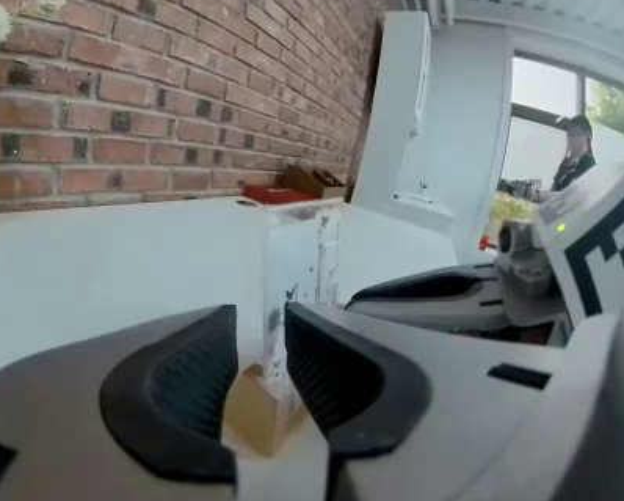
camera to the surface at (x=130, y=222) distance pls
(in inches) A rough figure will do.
approx. 13 in
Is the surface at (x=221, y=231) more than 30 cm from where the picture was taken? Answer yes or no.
yes
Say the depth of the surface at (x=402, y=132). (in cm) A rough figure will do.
approx. 124 cm
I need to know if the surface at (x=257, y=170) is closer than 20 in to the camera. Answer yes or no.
no
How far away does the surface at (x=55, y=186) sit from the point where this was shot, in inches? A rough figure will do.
approx. 10 in
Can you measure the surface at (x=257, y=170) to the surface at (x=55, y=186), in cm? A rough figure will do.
approx. 55 cm
